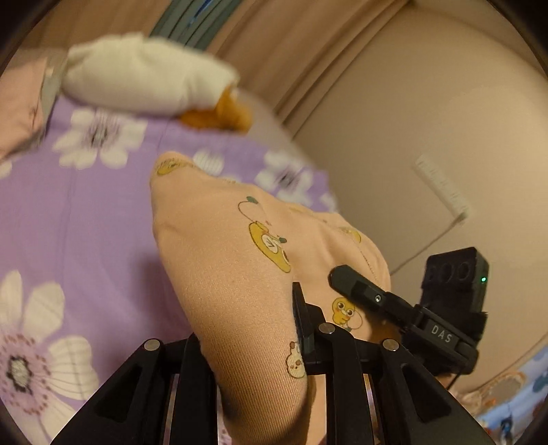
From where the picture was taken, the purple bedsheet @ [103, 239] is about 21.5 cm away.
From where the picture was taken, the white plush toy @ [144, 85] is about 33.9 cm away.
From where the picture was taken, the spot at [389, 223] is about 102.6 cm away.
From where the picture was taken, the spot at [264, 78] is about 111.6 cm away.
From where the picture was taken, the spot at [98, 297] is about 16.6 cm away.
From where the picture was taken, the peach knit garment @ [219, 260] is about 7.8 cm away.
